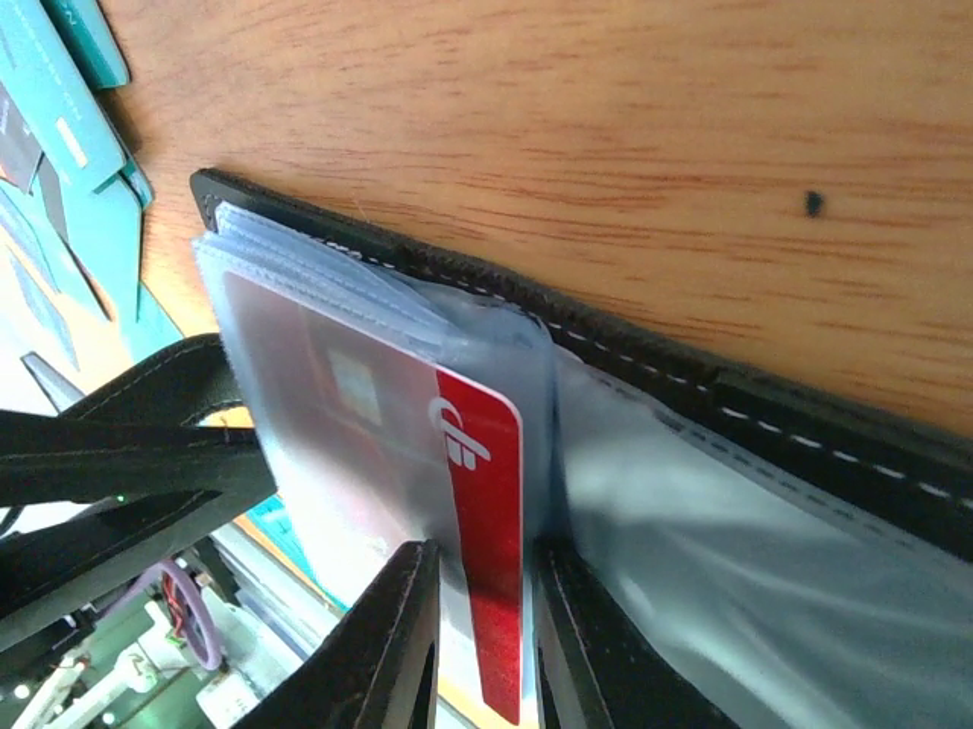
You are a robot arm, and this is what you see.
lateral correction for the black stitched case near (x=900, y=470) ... Right.
